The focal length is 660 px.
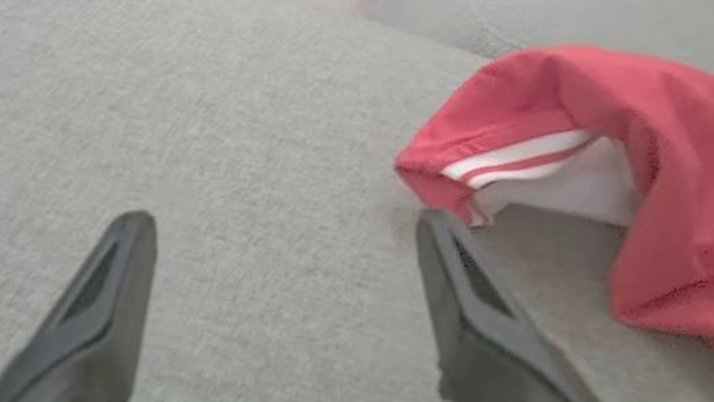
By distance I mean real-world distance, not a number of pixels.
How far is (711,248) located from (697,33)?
0.56m

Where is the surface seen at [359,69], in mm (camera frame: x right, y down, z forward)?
(1, -70, 351)

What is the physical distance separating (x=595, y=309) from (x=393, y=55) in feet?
0.64

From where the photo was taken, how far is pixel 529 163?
23.6 centimetres

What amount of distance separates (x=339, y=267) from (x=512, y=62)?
94mm

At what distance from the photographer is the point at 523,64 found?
234mm

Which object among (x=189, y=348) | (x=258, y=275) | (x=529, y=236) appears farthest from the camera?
(x=529, y=236)

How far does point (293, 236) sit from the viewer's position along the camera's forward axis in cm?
22.9

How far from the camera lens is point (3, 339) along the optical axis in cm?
16.8

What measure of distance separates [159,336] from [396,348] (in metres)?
0.07

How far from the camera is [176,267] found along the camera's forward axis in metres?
0.20

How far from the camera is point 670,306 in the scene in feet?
0.79

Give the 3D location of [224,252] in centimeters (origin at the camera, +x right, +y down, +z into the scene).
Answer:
(-4.3, 1.7, 21.4)

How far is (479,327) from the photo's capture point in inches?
3.26

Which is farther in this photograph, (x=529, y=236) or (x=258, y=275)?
(x=529, y=236)

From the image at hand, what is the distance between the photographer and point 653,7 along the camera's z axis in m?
0.72

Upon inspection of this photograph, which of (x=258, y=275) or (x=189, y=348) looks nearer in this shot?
(x=189, y=348)

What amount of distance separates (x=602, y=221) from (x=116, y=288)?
250 mm

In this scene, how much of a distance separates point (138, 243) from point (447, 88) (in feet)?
0.95

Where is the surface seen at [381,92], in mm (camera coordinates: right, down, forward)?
(12, -55, 334)

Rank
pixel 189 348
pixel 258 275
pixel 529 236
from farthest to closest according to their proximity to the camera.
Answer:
pixel 529 236 → pixel 258 275 → pixel 189 348

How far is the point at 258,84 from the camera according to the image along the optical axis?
0.30 meters
